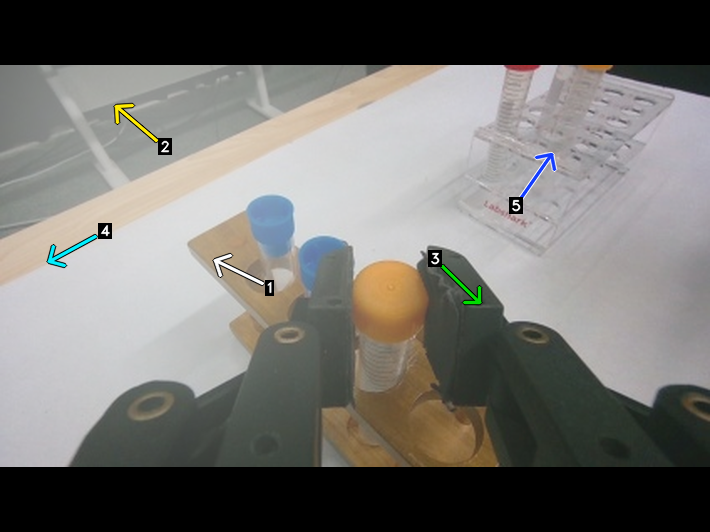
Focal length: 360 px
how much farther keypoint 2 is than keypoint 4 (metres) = 1.42
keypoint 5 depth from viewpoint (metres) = 0.24
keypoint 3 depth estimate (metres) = 0.07
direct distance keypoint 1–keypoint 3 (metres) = 0.13
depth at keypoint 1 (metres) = 0.16
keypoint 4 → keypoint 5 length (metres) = 0.41
